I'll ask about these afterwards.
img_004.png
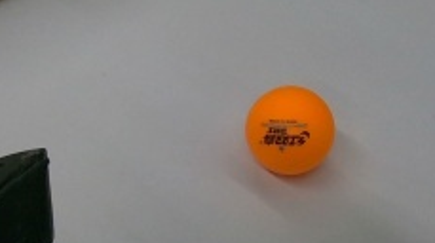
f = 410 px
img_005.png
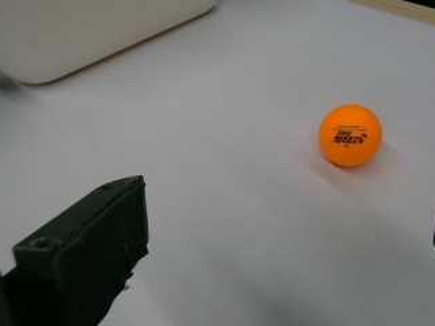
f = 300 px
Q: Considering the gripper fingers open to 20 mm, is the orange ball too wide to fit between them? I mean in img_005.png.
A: Yes.
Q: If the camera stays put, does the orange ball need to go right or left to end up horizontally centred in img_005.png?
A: Left.
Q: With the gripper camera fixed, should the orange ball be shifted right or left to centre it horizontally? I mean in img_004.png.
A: Left.
